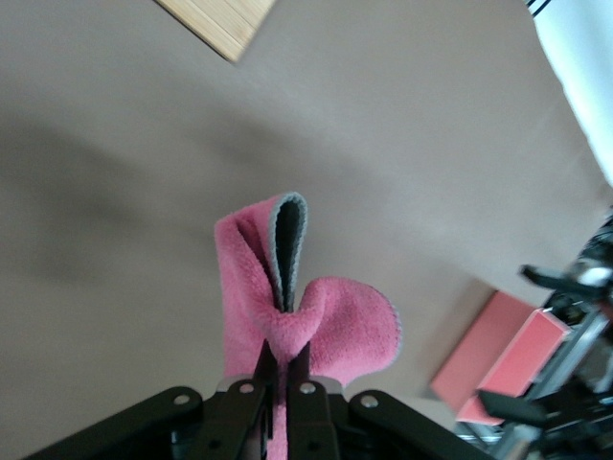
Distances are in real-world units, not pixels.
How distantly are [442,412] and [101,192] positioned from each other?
98.8cm

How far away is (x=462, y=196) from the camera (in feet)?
2.236

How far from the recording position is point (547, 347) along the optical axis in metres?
0.790

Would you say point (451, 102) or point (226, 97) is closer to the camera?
point (226, 97)

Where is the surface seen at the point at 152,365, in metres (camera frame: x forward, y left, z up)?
(0.507, 0.215, -0.181)

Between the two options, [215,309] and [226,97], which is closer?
[226,97]

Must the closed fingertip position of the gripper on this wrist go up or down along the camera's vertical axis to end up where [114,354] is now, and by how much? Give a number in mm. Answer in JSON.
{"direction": "down", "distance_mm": 92}

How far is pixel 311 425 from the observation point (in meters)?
0.093

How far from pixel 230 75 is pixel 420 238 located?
1.407 feet

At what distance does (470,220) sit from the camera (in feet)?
2.374

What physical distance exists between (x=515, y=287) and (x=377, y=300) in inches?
35.11

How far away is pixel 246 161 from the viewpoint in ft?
1.502

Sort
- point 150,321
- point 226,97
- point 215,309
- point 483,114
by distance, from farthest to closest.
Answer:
point 483,114, point 215,309, point 150,321, point 226,97

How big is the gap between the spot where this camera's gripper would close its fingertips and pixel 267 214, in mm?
72

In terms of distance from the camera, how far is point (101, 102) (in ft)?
1.192

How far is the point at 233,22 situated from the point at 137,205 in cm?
22.4

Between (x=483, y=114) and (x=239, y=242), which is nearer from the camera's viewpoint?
(x=239, y=242)

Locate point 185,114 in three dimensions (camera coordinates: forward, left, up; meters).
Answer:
(0.404, 0.136, 0.131)

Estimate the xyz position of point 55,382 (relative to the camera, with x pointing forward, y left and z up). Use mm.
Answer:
(451, 312, -182)

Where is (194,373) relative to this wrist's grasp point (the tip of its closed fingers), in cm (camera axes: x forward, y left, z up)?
(38.1, 15.9, -14.3)

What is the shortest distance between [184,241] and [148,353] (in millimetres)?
166

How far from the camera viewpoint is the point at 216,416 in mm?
98

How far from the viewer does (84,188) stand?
0.385 metres

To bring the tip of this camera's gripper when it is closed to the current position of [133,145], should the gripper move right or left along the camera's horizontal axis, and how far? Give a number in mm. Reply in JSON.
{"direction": "left", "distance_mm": 176}

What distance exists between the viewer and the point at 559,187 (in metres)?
0.834

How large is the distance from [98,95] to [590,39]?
82.3 cm

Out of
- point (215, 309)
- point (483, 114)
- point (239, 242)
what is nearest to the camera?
point (239, 242)
